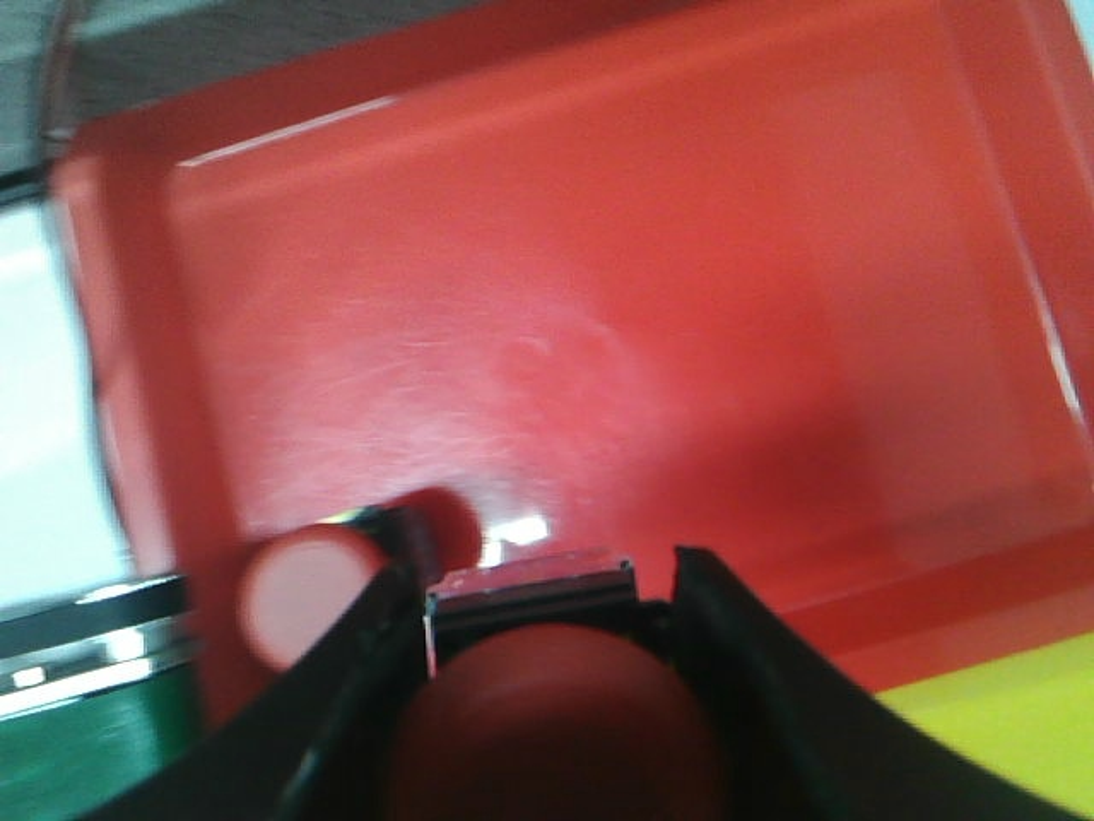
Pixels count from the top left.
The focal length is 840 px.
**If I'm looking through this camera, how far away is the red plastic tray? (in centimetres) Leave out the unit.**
29.1

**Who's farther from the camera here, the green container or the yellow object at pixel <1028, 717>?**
yellow object

